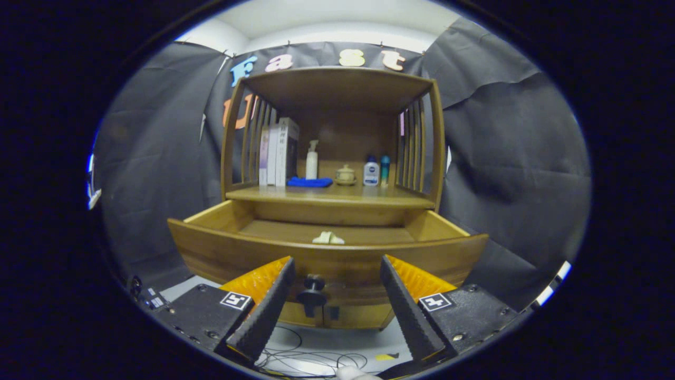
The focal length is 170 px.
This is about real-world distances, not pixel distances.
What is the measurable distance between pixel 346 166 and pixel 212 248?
0.566 metres

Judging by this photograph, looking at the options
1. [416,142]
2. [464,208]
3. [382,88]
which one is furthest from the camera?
[464,208]

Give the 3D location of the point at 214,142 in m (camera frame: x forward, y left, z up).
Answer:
(0.890, 0.896, 0.400)

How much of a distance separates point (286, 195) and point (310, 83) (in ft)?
1.248

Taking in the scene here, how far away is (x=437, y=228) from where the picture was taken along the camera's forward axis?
1.016ft

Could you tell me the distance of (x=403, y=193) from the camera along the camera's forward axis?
0.496 meters

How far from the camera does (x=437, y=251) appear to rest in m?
0.162

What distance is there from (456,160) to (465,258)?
84.8 centimetres

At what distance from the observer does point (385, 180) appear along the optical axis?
681 mm

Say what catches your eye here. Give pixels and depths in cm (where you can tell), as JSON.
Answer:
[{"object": "knob", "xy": [312, 295]}, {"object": "open drawer", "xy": [326, 259], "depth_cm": 15.5}]

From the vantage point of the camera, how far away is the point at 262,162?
54.1cm

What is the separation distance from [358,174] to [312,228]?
34.3cm

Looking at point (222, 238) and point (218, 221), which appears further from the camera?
point (218, 221)

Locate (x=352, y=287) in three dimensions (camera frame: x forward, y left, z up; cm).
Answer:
(16.5, -1.2, -12.4)

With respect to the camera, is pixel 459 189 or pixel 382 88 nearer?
pixel 382 88

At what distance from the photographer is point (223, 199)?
36.1 cm

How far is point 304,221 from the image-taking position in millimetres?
496

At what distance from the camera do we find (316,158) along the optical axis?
25.85 inches
